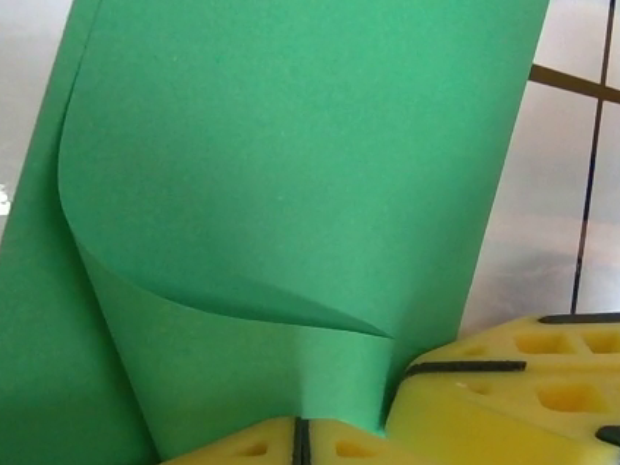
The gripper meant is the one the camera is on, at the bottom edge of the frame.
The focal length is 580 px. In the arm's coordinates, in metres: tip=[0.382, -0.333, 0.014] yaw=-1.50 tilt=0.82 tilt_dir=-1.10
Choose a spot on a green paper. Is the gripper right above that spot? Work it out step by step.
Green paper: pixel (350, 25)
Spot straight below the gripper: (285, 435)
Gap right in the image ≈ 0.013 m
Gap up in the image ≈ 0.066 m
Image right, in the arm's axes = (cos(yaw), sin(yaw)) = (cos(-1.50), sin(-1.50)) = (0.071, -0.997)
Image up, in the arm's axes = (-sin(yaw), cos(yaw)) = (0.997, 0.071)
Move = gap right · image right + gap up · image up = 0.013 · (0.071, -0.997) + 0.066 · (0.997, 0.071) = (0.067, -0.008) m
Target = tip + move = (0.382, -0.333) + (0.067, -0.008) = (0.449, -0.341) m
Length of the move = √(0.067² + (-0.008)²) = 0.067 m
Lined up (within 0.02 m)? 0.067 ≥ 0.02, so no
